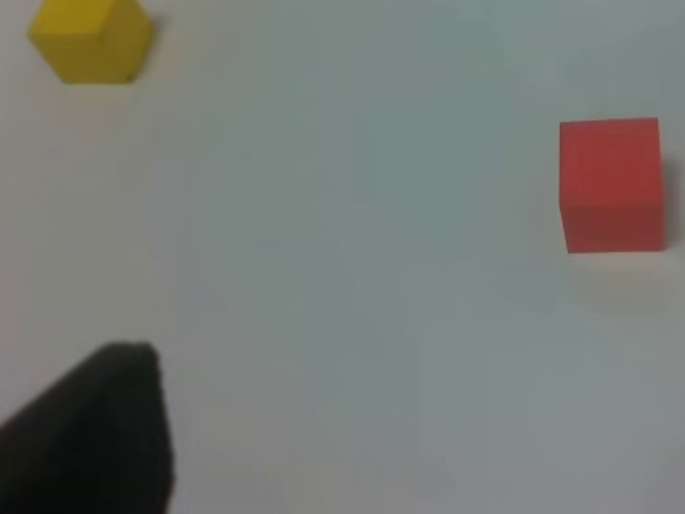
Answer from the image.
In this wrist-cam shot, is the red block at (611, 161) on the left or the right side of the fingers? right
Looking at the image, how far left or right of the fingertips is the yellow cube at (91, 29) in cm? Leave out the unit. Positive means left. 16.9
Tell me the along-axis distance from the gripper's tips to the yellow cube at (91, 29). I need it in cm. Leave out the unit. 36.0
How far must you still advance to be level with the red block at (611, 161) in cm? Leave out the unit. 24.5
